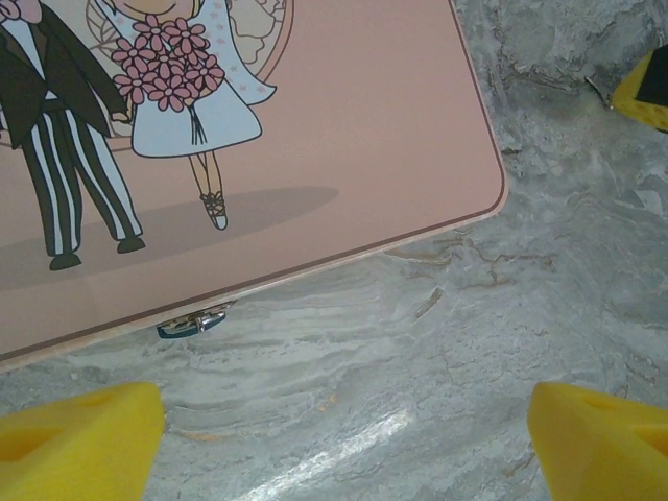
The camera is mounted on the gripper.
What's the front-to-back distance from the point at <127, 397> to the point at <593, 282>, relative to the camera in inches? 8.2 in
How far is the desk at <438, 344> from me, looking through this camera in inches? 9.3 in
How far away from the viewer does the point at <609, 75> sit in inches? 12.9 in
How much farther from the viewer is the point at <486, 80> than the point at <31, 219> in inches? 7.0 in
From the camera, how far is the point at <381, 403> in inches? 8.6 in
What's the spatial distance between the desk at <438, 344> and the point at <127, 397> in inches? 7.3 in
